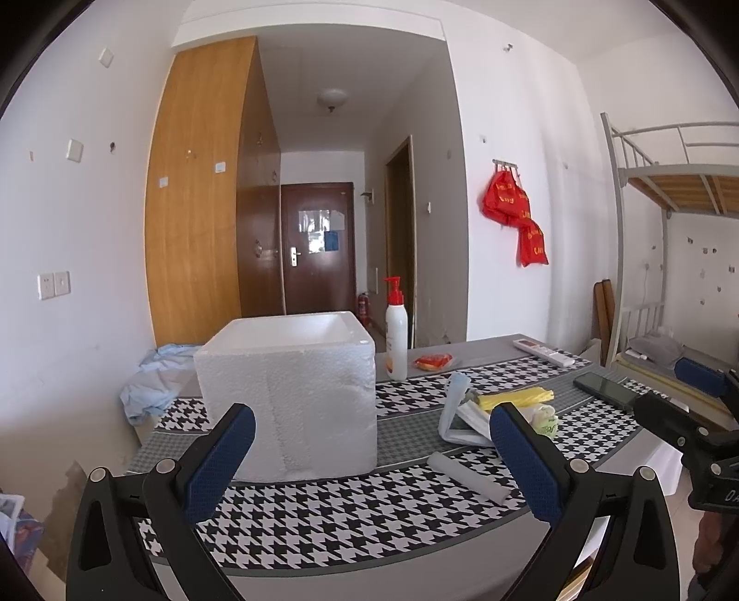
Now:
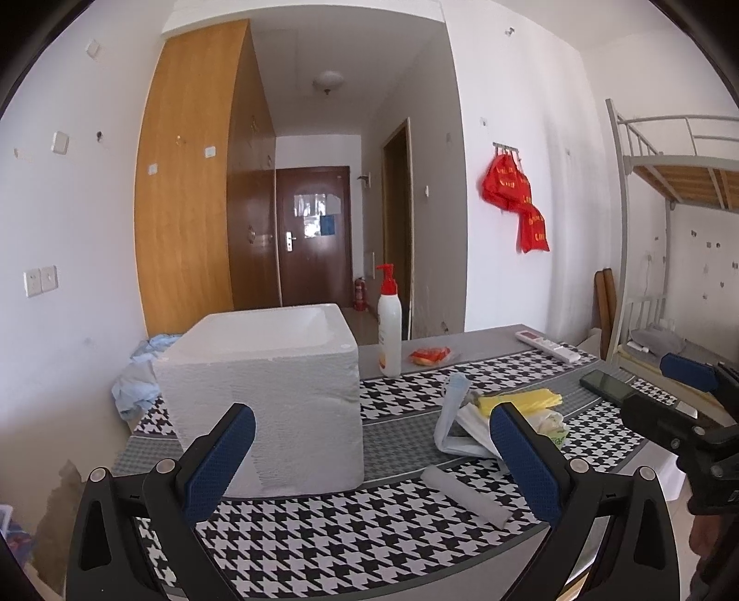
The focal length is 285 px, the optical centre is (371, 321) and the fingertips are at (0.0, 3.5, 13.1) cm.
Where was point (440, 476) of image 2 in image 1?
[445, 461]
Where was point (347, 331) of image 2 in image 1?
[364, 331]
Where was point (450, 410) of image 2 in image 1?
[451, 404]
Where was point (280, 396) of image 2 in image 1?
[307, 384]
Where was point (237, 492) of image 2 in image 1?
[261, 477]
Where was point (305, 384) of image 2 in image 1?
[329, 373]
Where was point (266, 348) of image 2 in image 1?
[294, 344]
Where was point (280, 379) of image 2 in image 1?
[306, 369]
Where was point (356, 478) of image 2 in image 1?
[371, 461]
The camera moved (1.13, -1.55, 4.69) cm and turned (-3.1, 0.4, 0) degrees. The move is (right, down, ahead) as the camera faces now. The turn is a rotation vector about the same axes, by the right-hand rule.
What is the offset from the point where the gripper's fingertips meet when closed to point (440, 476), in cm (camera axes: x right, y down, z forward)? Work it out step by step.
In image 1: (445, 461)
Lens distortion: too large to triangulate
Depth by eye ≈ 26.3 cm
Right of the camera ≈ 7.2 cm
Down from the camera ≈ 16.3 cm
Offset = (right, down, depth) − fingertips = (7.2, 16.3, 26.3) − (0.0, 3.5, 13.1) = (7.2, 12.8, 13.2) cm
If I closed now, would that point be between the fingertips? no
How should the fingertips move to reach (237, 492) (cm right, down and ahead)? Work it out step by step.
In image 1: (261, 477)
Lens distortion: too large to triangulate
Depth by eye ≈ 23.3 cm
Right of the camera ≈ -13.9 cm
Down from the camera ≈ 17.7 cm
Offset = (right, down, depth) − fingertips = (-13.9, 17.7, 23.3) − (0.0, 3.5, 13.1) = (-13.9, 14.2, 10.2) cm
If I closed now, would that point be between the fingertips? no
